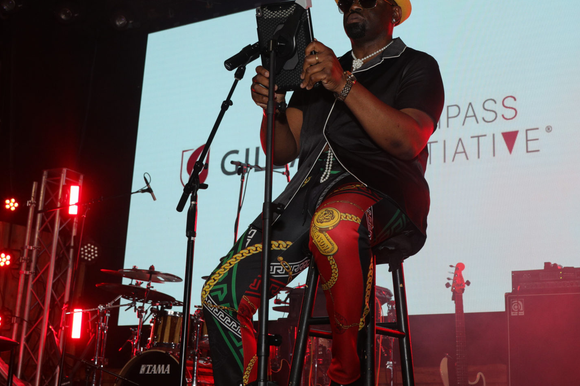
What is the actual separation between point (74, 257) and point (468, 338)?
11.7 feet

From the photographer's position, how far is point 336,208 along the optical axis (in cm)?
174

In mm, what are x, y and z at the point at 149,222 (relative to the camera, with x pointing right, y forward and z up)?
(-1146, 5954, -233)

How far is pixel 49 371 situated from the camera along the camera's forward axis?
6.30m

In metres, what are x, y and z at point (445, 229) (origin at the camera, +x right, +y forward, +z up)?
(1.05, 4.65, -0.25)

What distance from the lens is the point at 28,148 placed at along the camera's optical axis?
704 centimetres

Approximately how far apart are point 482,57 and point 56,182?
3.98m

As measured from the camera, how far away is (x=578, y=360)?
3941 millimetres

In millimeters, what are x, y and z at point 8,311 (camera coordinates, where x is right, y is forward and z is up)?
(-2371, 6338, -999)

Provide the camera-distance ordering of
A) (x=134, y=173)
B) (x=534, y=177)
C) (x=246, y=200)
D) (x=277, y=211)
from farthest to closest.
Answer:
(x=134, y=173), (x=246, y=200), (x=534, y=177), (x=277, y=211)

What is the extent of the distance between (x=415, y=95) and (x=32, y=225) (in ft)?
17.3

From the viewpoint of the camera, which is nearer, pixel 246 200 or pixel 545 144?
pixel 545 144

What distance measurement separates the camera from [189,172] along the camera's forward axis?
5946mm

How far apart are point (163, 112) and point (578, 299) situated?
3739 millimetres

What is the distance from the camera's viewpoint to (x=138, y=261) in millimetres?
5887

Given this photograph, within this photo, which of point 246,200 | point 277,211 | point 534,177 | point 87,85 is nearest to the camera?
point 277,211

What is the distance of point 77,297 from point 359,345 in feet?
17.6

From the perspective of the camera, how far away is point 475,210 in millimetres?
4559

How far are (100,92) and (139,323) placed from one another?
2.98m

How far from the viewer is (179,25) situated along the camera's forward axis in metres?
6.53

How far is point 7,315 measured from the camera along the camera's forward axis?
6307mm

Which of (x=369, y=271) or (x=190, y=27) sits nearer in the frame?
(x=369, y=271)

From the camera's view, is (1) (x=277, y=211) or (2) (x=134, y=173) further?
(2) (x=134, y=173)
